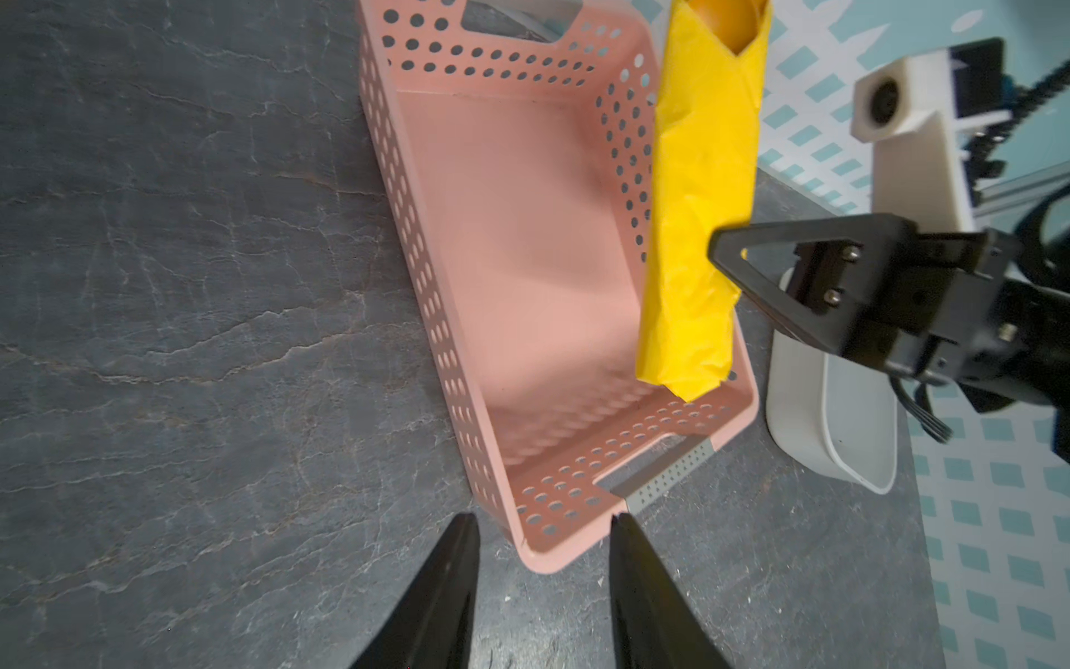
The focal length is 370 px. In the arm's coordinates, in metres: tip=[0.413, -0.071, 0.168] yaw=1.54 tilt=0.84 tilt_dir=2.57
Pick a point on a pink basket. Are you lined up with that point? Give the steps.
Pink basket: pixel (514, 126)
Spot straight below the gripper: (539, 539)
Error right in the image ~ 0.063 m, after correcting for the viewing angle (in raw pixels, the point is left of the landing spot)
Error up in the image ~ 0.241 m
Image right, in the arm's axes = (cos(yaw), sin(yaw)) = (cos(1.54), sin(1.54)) = (0.031, 1.000)
Image up, in the arm's axes = (-sin(yaw), cos(yaw)) = (-1.000, 0.031)
Move = error right * image right + error up * image up = 0.063 * (0.031, 1.000) + 0.241 * (-1.000, 0.031) = (-0.239, 0.070) m
Target = tip + move = (0.413, -0.071) + (-0.239, 0.070) = (0.174, -0.001) m
Distance to move = sqrt((-0.239)**2 + 0.070**2) = 0.249 m
Lined up (within 0.02 m)? 0.249 >= 0.02, so no
